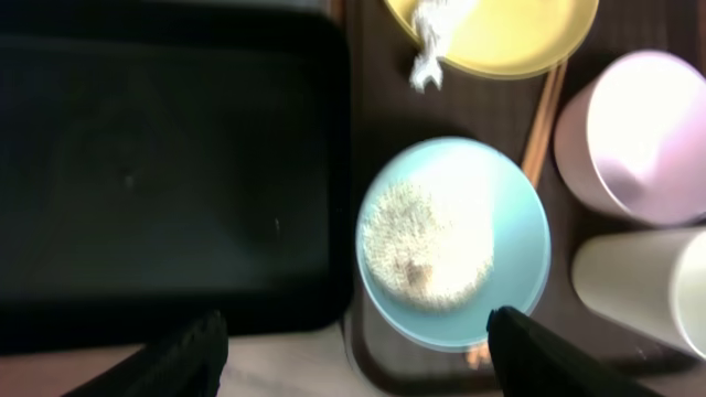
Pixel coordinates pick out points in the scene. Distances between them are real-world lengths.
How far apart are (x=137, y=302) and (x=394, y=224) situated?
0.546ft

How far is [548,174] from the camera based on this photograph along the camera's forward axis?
277mm

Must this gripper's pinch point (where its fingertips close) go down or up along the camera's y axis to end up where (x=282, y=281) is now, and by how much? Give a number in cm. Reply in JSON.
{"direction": "down", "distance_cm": 2.0}

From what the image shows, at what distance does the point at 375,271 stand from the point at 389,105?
11.7 centimetres

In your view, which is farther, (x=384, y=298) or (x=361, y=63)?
(x=361, y=63)

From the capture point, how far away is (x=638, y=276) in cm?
21.3

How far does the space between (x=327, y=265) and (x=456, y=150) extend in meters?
0.112

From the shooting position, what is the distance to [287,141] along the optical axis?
0.790ft

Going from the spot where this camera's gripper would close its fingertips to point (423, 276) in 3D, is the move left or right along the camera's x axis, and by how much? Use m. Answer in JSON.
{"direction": "right", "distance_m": 0.045}

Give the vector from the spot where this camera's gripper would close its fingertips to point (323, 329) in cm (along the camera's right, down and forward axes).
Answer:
(-1.7, 3.7, 10.1)

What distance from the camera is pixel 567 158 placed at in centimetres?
26.0

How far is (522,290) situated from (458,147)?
0.097 meters

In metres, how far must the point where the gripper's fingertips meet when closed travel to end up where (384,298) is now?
0.131

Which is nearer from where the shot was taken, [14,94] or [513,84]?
[14,94]

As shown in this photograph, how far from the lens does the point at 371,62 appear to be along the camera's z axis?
256 mm

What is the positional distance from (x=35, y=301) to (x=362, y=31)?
0.267 m

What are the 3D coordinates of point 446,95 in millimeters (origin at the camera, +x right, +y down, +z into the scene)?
(67, -77, 265)

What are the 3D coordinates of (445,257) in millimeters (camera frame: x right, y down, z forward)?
(60, 39, 240)

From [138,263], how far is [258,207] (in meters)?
0.079

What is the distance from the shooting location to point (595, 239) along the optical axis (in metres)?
0.275

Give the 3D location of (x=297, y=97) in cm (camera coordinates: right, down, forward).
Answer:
(-4.0, -6.9, 24.4)

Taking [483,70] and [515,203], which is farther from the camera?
[483,70]

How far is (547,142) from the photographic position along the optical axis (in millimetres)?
277

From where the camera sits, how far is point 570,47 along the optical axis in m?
0.270

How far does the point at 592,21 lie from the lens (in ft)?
0.972
